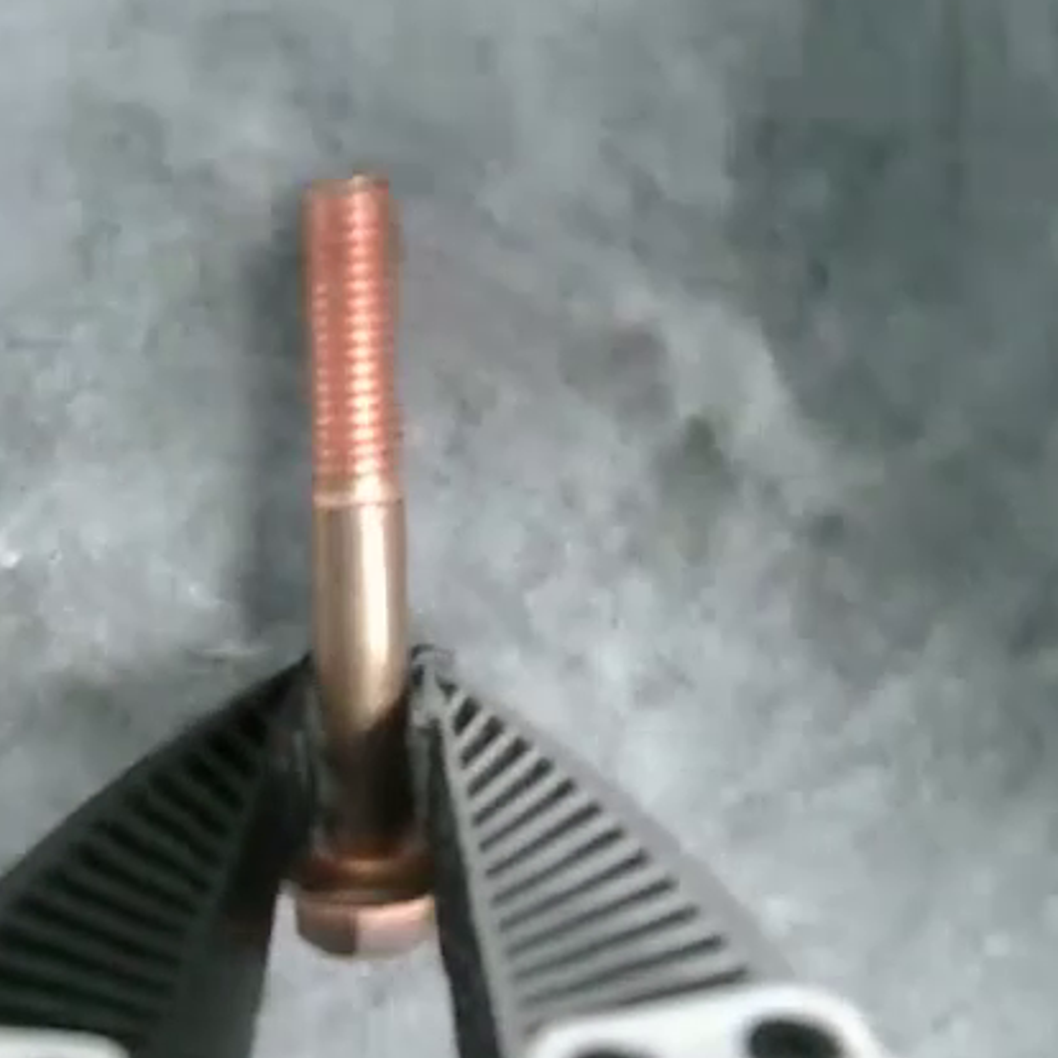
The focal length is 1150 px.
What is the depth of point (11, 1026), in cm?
7.9
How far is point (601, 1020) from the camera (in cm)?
7.4
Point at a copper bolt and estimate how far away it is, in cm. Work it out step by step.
Location: (361, 882)
Endpoints: (362, 177), (362, 949)
Apparent size = 949 - 177 = 772 px
True size: about 7.7 cm
Distance from the camera = focal length * true size / apparent size = 1150 * 7.7 / 772 = 11.5 cm
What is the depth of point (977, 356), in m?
0.115
